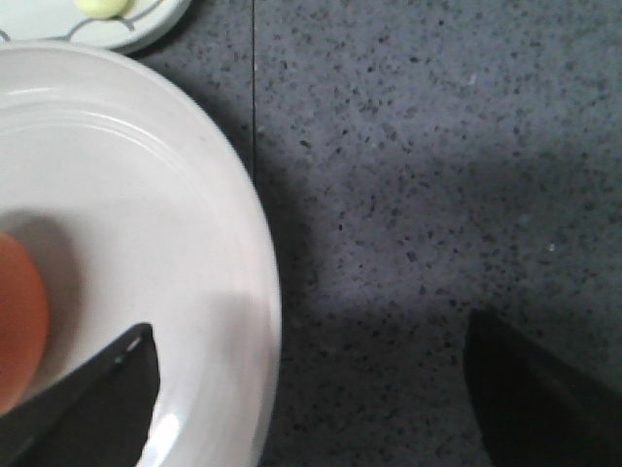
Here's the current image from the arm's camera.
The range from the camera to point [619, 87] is 16 cm.
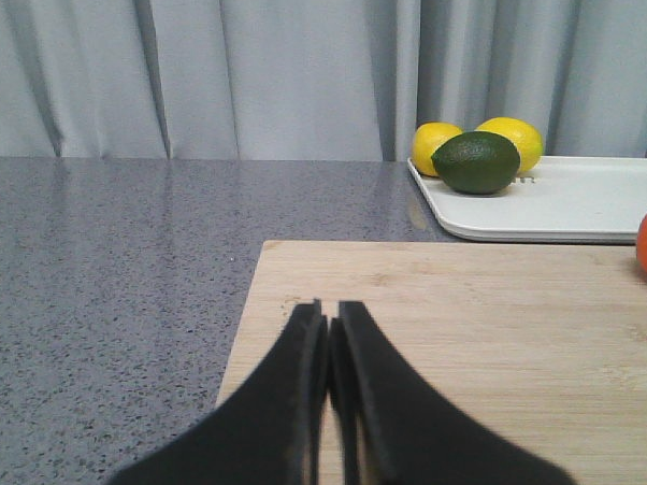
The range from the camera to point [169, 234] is 44 cm.
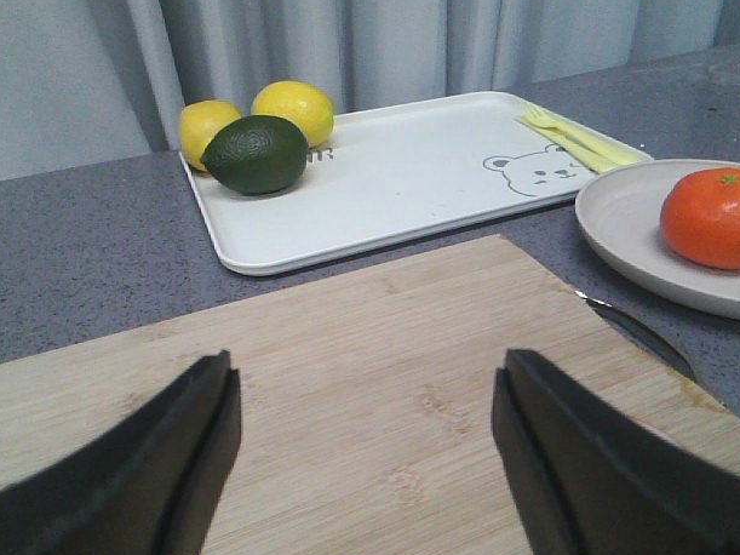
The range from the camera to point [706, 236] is 36 cm.
